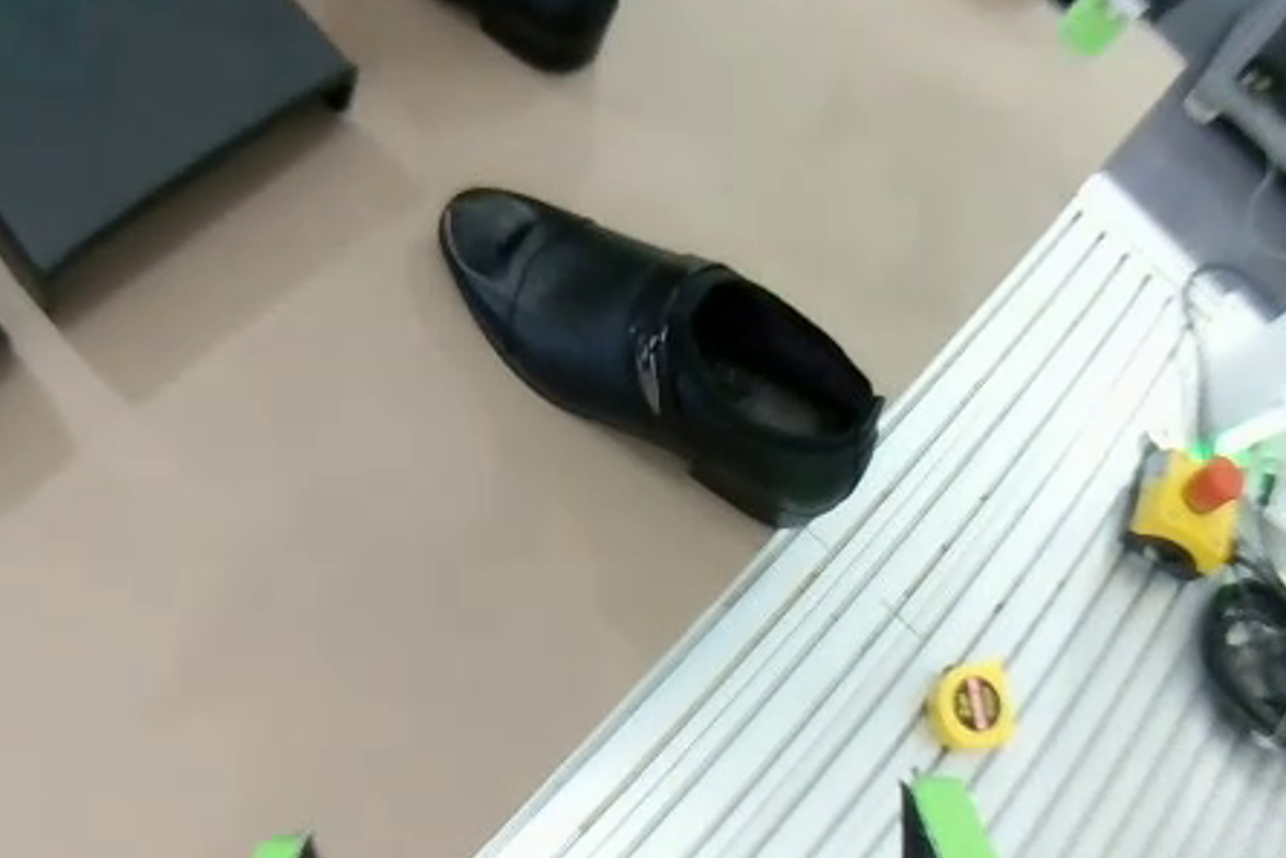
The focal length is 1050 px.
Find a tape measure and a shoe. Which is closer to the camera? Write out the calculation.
Tape measure: pixel (972, 703), depth ≈ 69.3 cm
Shoe: pixel (648, 342), depth ≈ 50.8 cm
Depths: 50.8 < 69.3
Closer: shoe
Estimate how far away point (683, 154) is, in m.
0.651
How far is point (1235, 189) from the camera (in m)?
2.153
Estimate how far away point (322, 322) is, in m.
0.562
